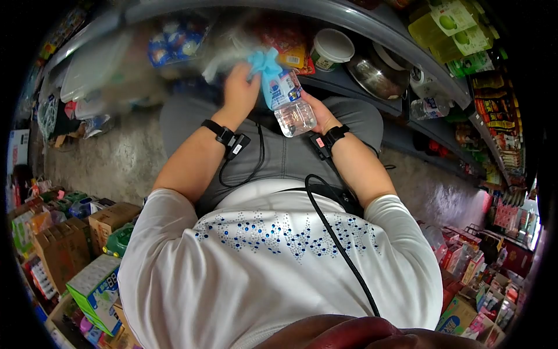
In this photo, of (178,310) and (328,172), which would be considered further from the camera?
(328,172)

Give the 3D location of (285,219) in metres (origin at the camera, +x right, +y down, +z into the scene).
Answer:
(0.008, 0.050, 0.263)

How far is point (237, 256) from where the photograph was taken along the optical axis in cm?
19.3

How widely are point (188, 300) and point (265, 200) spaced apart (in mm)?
233

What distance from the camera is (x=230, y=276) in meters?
0.17

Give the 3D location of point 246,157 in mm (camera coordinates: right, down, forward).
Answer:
(-86, -70, 450)

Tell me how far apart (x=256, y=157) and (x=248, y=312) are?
1.202 feet

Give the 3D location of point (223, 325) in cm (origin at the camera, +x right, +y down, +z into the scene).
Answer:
(-5.6, 13.7, 12.9)

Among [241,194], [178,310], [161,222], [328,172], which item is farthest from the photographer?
[328,172]

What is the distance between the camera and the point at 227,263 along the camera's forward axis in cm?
18.0

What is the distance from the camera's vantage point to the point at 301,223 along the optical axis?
0.27m

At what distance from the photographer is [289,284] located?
18.0 centimetres

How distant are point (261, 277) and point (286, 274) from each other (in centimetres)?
2.9

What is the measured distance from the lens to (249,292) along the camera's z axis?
6.36 inches

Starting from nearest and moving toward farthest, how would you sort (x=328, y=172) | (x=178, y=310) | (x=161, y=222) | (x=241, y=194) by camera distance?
(x=178, y=310)
(x=161, y=222)
(x=241, y=194)
(x=328, y=172)

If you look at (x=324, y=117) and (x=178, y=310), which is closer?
(x=178, y=310)

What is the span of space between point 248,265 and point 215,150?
0.27m

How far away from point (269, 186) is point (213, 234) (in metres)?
0.21

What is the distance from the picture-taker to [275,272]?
190mm

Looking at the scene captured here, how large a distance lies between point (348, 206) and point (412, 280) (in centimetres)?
26.7

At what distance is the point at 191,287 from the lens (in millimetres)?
147

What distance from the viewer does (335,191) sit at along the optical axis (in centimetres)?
44.2
